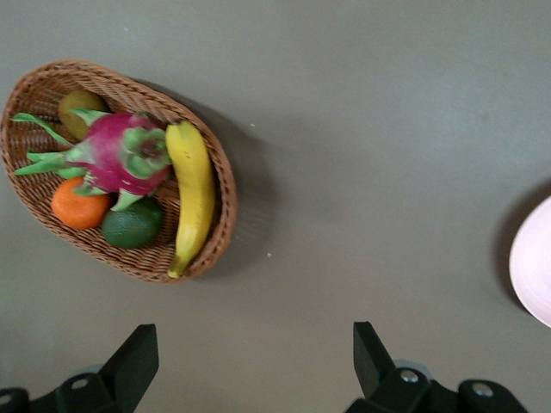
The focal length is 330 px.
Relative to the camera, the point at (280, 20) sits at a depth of 394 millimetres.
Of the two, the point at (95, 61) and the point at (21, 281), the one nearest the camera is the point at (95, 61).
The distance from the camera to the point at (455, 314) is 433 millimetres.
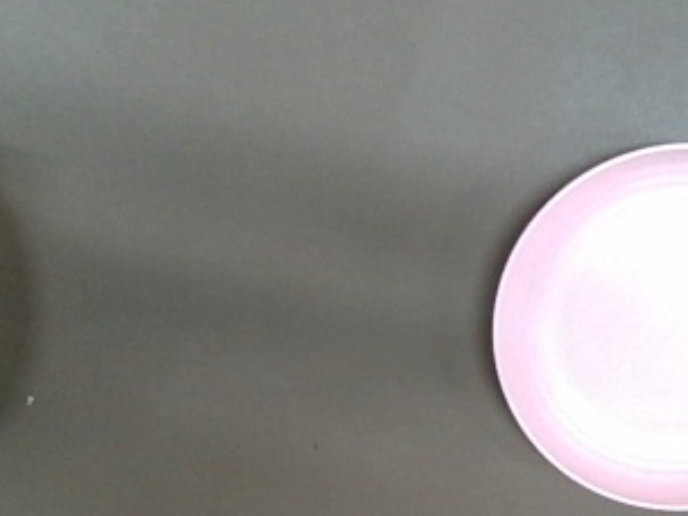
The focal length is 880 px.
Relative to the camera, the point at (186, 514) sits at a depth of 548 millimetres.
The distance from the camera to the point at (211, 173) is 518 millimetres.
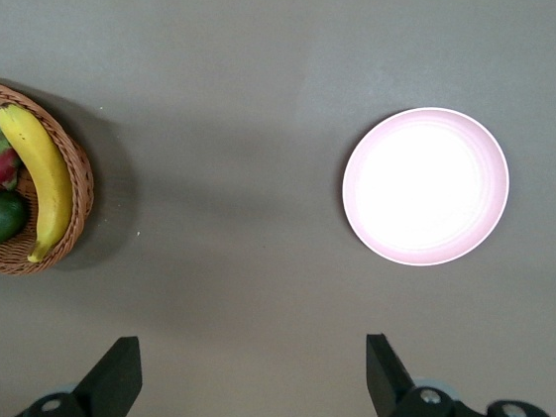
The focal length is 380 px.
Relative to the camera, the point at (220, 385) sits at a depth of 595 millimetres.
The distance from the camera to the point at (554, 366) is 522 millimetres.
